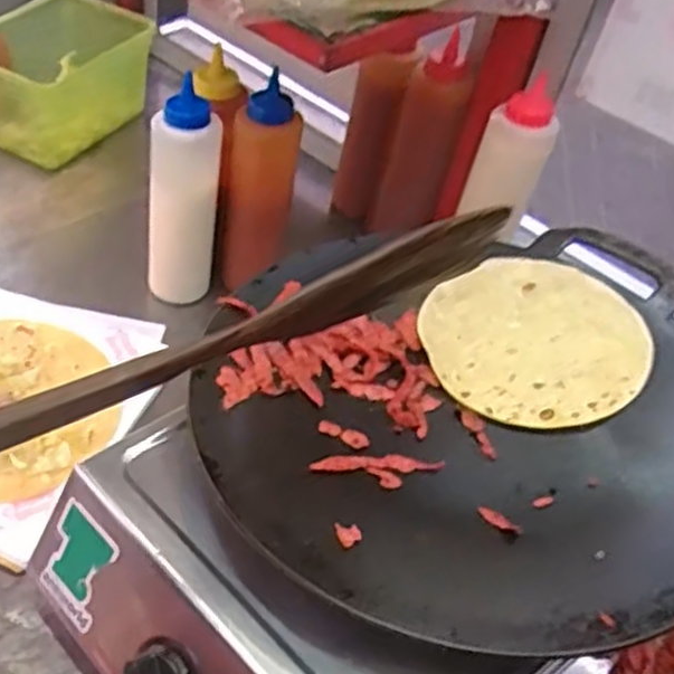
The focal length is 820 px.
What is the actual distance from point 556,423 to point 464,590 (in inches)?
6.13

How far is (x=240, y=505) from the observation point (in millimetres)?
450

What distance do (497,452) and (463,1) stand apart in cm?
35.0

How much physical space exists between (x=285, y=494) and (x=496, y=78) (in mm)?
515

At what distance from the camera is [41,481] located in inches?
24.32

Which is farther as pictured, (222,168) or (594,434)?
(222,168)

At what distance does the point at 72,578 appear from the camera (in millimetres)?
495

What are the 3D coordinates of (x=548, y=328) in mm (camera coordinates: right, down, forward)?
(140, -1, 610)

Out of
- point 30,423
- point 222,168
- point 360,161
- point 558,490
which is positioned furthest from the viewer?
point 360,161

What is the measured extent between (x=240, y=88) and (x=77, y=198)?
0.28 m

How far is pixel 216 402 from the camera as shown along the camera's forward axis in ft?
1.65

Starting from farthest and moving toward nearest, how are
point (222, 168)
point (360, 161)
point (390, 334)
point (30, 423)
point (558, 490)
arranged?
point (360, 161)
point (222, 168)
point (390, 334)
point (558, 490)
point (30, 423)

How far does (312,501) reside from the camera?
0.47 meters

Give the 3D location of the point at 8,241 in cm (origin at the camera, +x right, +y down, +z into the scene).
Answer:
(-35.6, -10.2, 86.5)

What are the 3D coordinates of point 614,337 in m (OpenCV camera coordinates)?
(0.181, 0.006, 0.605)

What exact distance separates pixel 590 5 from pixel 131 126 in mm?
560

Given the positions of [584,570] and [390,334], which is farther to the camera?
[390,334]

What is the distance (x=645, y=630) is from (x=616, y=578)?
32mm

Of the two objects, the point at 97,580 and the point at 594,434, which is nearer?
the point at 97,580

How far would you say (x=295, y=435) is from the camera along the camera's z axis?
504 millimetres

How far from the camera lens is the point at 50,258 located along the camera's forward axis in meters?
0.86

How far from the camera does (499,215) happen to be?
446mm

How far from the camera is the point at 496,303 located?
622mm
